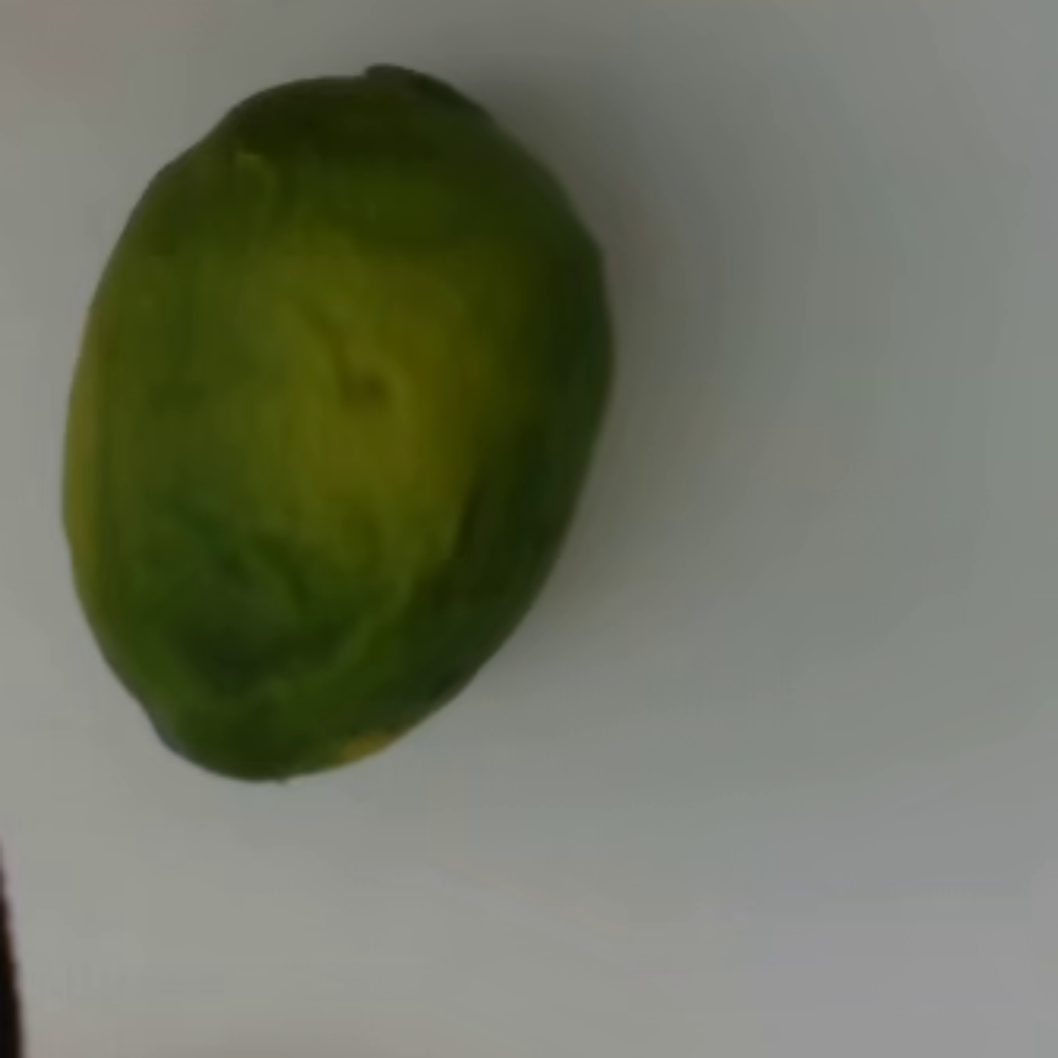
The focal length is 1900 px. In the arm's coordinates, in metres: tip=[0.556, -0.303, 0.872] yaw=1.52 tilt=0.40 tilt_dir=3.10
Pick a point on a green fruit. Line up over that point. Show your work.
Green fruit: at (336, 405)
Where the gripper would land: (661, 643)
Error right in the picture ≈ -0.037 m
Error up in the picture ≈ 0.034 m
Picture right, in the arm's axes = (cos(yaw), sin(yaw)) = (cos(1.52), sin(1.52)) = (0.051, 0.999)
Picture up, in the arm's axes = (-sin(yaw), cos(yaw)) = (-0.999, 0.051)
Move = error right * picture right + error up * picture up = -0.037 * (0.051, 0.999) + 0.034 * (-0.999, 0.051) = (-0.036, -0.035) m
Target = tip + move = (0.556, -0.303) + (-0.036, -0.035) = (0.520, -0.338) m
Length of the move = sqrt((-0.036)^2 + (-0.035)^2) = 0.050 m
Lined up to begin with (within 0.02 m)? 0.050 >= 0.02, so no
